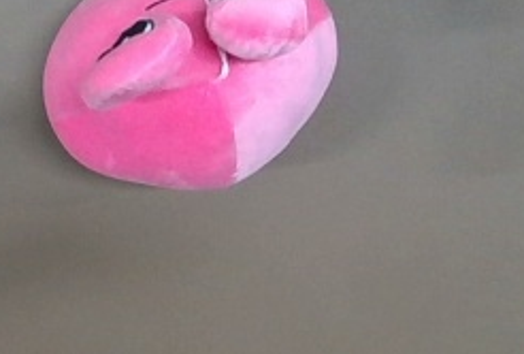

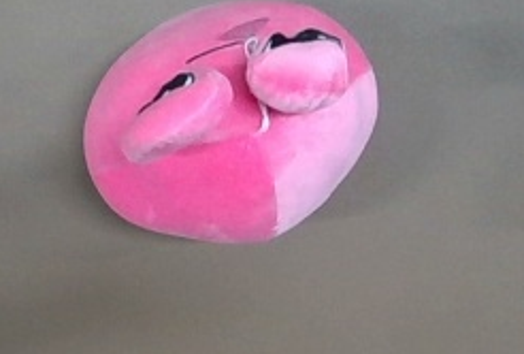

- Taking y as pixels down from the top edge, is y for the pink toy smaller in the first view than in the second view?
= yes
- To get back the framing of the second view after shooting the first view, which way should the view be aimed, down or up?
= up
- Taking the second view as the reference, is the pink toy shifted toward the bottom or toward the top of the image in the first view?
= toward the top
